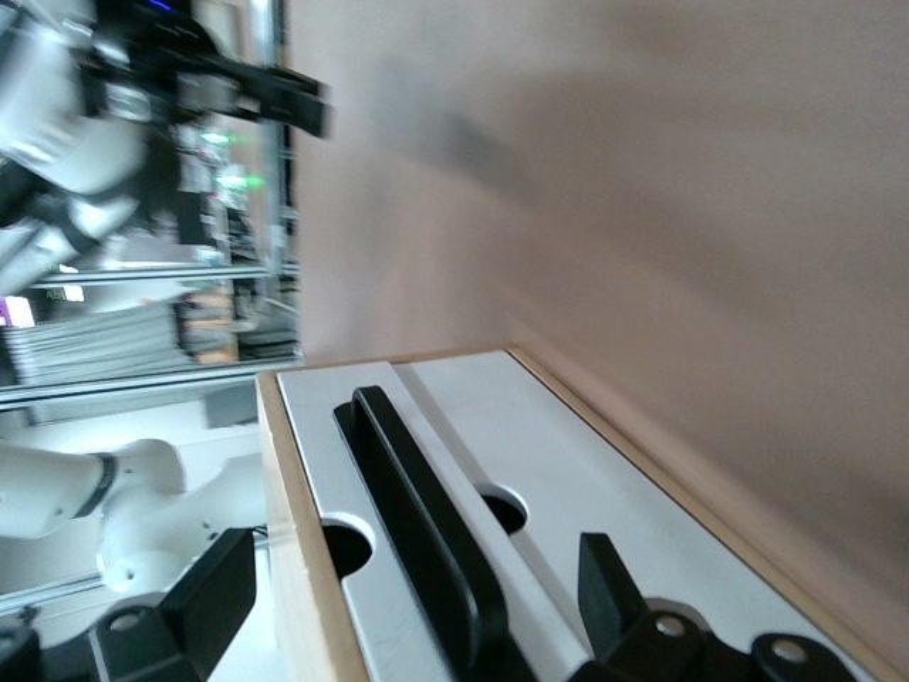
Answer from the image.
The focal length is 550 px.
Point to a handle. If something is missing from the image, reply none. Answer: 421,529
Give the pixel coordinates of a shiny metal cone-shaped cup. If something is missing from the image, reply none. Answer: none
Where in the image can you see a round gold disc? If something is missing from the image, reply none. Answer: none
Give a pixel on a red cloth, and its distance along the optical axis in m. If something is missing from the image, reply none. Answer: none
